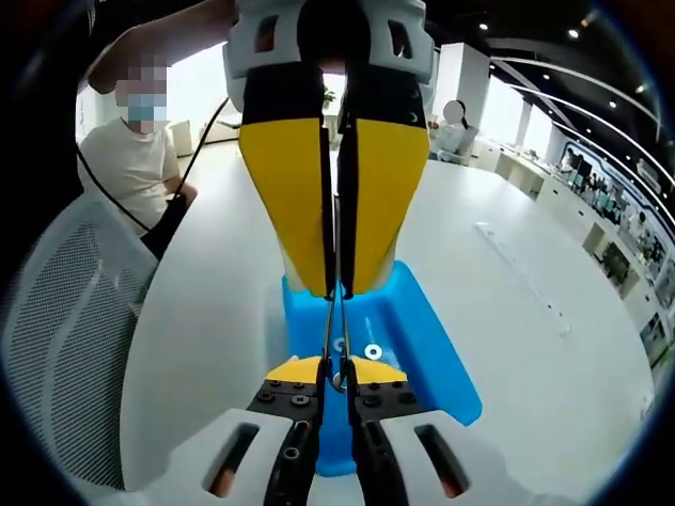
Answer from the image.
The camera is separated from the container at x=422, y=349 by 181 mm.
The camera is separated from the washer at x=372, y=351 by 197 mm.
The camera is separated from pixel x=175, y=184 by 756 mm.
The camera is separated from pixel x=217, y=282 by 246 mm.
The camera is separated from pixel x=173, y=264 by 259 mm.
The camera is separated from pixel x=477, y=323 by 226 mm.
